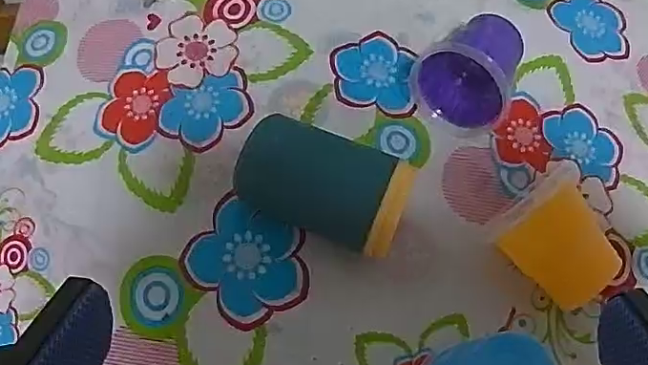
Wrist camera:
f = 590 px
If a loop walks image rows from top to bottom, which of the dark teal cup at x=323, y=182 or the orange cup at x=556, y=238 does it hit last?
the orange cup

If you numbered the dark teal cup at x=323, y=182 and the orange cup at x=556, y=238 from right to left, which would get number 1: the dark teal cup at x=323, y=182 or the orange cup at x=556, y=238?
the orange cup

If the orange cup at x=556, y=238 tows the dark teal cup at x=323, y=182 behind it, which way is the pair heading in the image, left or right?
right

